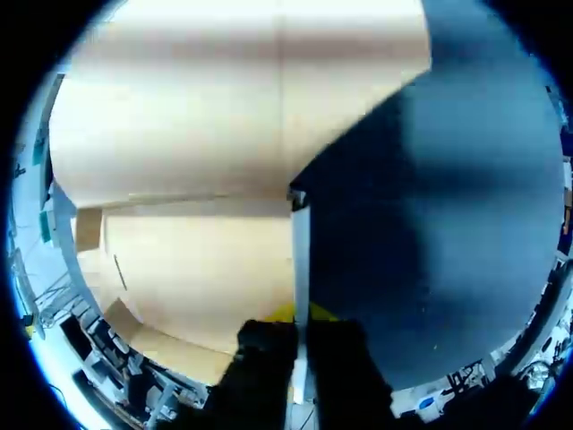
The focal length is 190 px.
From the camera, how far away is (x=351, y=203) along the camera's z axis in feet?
0.298

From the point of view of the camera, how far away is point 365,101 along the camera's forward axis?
7.6cm

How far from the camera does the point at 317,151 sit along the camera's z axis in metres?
0.085

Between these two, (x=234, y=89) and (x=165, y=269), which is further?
(x=165, y=269)

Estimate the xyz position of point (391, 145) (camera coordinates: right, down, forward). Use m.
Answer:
(0.047, -0.043, 0.081)

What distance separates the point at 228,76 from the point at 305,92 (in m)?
0.048

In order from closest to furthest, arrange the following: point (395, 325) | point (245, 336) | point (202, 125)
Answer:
point (245, 336) < point (202, 125) < point (395, 325)

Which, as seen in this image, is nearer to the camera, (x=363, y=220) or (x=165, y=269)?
(x=363, y=220)

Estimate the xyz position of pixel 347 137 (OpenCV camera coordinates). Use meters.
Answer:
(0.024, -0.046, 0.082)

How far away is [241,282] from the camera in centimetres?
11.1

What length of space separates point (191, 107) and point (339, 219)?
112 millimetres

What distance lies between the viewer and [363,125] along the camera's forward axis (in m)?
0.080

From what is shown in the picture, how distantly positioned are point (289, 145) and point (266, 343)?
8.9 cm

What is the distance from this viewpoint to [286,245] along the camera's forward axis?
0.100 metres

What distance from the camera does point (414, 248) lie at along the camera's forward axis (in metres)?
0.094

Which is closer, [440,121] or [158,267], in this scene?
[440,121]

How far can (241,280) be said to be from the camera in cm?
11.0

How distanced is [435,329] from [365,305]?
0.265 feet

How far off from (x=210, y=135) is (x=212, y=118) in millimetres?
11

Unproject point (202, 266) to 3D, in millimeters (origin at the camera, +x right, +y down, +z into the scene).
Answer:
(-64, 24, 111)

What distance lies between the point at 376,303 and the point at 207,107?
15.7 cm

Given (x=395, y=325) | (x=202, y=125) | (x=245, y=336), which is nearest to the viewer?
(x=245, y=336)

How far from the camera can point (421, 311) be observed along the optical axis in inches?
4.14
